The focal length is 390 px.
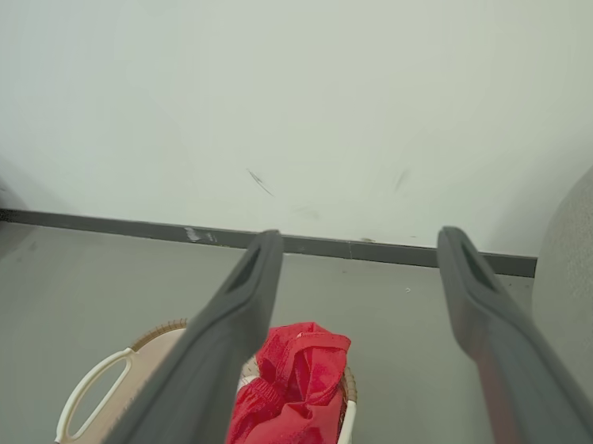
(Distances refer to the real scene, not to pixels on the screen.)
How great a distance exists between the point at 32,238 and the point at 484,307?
117.5 cm

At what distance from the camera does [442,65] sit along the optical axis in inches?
18.37

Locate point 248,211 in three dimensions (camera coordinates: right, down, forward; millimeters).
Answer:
(-90, -20, 773)

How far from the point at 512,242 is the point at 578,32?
31.9cm

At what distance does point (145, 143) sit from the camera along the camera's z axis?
2.471 feet

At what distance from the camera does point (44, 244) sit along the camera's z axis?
992 mm

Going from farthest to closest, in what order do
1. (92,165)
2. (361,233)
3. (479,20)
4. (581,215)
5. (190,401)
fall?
1. (92,165)
2. (361,233)
3. (479,20)
4. (581,215)
5. (190,401)

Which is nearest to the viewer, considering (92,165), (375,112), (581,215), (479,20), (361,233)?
(581,215)

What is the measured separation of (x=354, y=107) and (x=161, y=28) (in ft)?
0.992

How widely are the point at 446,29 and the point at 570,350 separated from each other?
0.366 meters

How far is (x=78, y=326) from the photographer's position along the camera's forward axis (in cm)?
75.9

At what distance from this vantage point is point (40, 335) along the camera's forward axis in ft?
2.489

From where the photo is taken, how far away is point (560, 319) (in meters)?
0.332

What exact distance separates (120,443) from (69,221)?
1.096m

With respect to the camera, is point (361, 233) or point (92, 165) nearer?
point (361, 233)

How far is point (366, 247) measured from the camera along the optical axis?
71.3 cm

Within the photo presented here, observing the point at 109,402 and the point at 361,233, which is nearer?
the point at 109,402

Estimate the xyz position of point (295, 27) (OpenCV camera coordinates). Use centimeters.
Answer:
(0.0, -25.3, 50.9)

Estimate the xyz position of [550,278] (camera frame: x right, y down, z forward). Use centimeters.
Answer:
(26.5, 6.0, 38.0)

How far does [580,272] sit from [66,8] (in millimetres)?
766

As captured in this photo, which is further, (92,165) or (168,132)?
(92,165)

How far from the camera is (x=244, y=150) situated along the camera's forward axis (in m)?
0.676

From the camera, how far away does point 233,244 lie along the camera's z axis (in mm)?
844
